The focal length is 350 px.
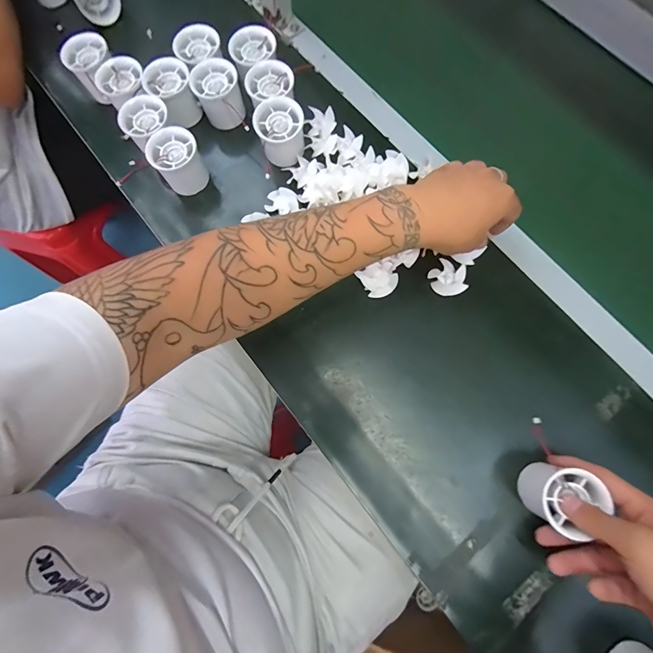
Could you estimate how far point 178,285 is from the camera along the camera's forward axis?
0.804 ft

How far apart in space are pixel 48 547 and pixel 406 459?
290 mm

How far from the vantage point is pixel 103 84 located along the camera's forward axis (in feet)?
1.369

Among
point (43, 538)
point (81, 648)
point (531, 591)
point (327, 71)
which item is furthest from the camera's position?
point (327, 71)

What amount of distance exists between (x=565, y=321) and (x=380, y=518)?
0.289 meters

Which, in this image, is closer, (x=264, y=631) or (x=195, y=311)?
(x=195, y=311)

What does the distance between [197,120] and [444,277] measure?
380 millimetres

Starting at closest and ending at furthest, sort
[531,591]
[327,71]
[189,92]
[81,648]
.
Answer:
[81,648]
[531,591]
[189,92]
[327,71]

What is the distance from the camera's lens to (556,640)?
342 millimetres

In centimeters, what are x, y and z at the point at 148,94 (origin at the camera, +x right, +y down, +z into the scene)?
(-21.0, -27.4, 40.8)

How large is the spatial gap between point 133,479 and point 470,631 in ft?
1.255

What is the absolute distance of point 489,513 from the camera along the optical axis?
1.130 feet

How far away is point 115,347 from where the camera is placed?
223mm

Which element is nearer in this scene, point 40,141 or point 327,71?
point 327,71

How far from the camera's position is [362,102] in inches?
18.45

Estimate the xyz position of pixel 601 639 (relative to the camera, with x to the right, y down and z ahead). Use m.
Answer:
(0.259, 0.296, 0.326)

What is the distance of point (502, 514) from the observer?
0.344 metres

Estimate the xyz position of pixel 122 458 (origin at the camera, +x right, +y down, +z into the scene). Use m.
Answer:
(-0.266, 0.172, 0.451)

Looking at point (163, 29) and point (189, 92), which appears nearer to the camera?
point (189, 92)

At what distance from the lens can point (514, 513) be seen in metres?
0.343

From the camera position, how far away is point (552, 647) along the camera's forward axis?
0.340m

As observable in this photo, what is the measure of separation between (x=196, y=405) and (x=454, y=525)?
1.212 feet

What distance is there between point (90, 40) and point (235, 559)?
2.040 ft
